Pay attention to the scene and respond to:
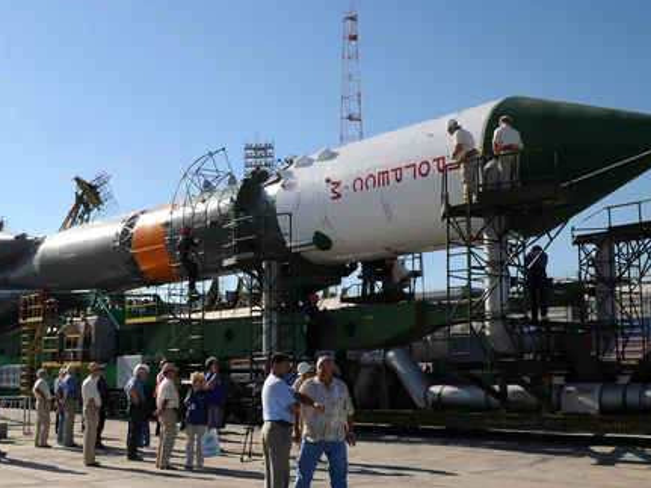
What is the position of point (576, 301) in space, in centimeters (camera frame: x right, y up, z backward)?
(487, -112, -1641)

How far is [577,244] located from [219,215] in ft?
27.6

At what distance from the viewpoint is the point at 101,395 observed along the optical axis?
570 inches

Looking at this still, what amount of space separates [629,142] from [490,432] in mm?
6144

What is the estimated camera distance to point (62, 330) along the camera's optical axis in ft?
79.3

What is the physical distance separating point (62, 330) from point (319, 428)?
1781 cm

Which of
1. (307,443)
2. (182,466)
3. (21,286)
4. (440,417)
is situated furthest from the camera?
(21,286)

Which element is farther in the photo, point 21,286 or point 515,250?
point 21,286

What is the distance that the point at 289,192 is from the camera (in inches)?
718

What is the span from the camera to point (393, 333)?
16515mm

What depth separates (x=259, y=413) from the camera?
19.7 m

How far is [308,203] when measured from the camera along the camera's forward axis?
1770cm

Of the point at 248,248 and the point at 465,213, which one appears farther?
the point at 248,248

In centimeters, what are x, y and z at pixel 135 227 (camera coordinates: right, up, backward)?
(-531, 46, -2353)

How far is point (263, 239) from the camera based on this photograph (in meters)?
18.4

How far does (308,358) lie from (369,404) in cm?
164

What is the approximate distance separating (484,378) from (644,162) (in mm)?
5199

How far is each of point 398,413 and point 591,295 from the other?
443cm

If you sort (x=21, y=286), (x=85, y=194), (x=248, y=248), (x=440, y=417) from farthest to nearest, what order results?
(x=85, y=194)
(x=21, y=286)
(x=248, y=248)
(x=440, y=417)

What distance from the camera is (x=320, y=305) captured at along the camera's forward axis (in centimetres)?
2121

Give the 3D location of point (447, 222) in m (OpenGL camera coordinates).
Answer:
(2.13, 0.37, -14.74)

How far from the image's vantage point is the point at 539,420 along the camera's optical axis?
13.8 meters

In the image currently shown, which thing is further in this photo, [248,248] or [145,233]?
[145,233]
